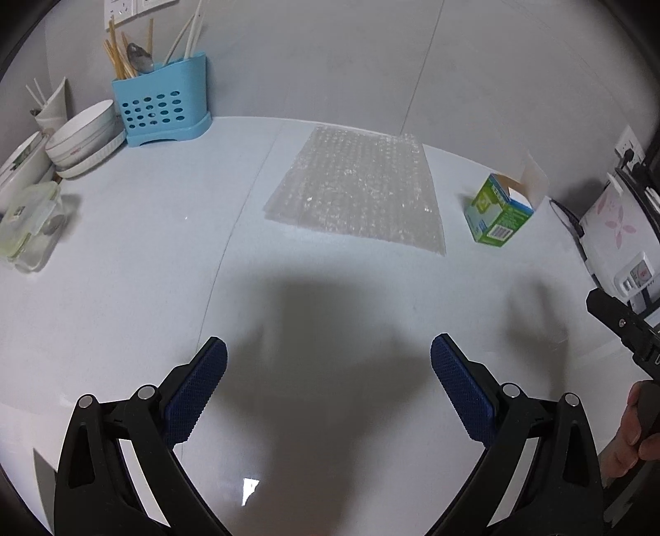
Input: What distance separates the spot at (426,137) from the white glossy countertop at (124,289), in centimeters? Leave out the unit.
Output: 47.2
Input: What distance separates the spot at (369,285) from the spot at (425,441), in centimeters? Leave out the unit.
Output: 14.0
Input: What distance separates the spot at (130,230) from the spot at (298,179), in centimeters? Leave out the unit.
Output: 20.2
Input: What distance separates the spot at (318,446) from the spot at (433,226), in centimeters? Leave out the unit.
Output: 24.7
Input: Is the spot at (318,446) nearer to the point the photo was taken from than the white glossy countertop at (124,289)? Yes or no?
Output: Yes
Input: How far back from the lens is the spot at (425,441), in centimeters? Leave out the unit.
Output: 15.1
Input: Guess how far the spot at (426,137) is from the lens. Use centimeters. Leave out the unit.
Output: 36.8
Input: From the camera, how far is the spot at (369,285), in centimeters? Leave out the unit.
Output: 21.8
